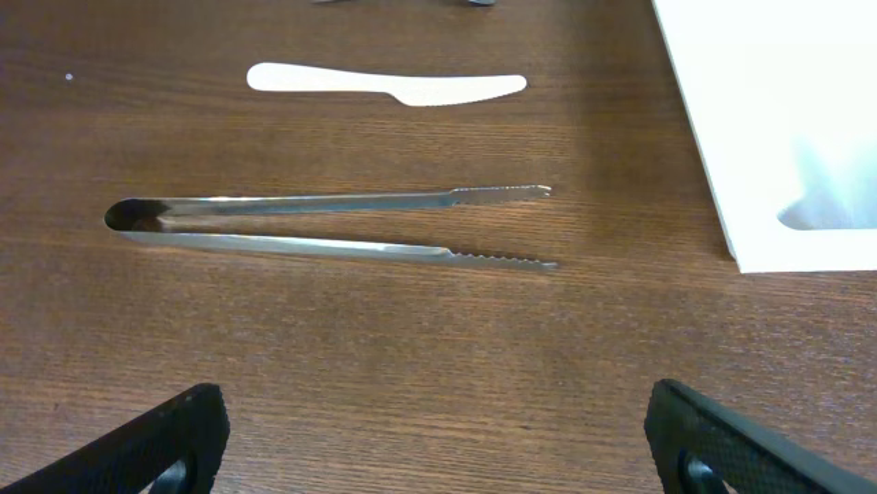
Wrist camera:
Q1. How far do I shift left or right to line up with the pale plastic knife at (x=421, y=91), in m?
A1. 0.011 m to the left

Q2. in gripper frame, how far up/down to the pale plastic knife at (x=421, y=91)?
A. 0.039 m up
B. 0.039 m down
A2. A

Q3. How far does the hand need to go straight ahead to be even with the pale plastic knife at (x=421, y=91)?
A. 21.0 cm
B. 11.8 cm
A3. A

